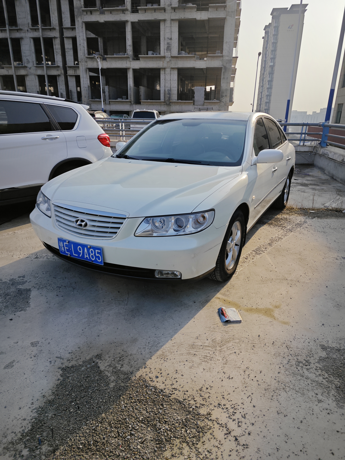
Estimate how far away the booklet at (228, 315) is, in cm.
231.9
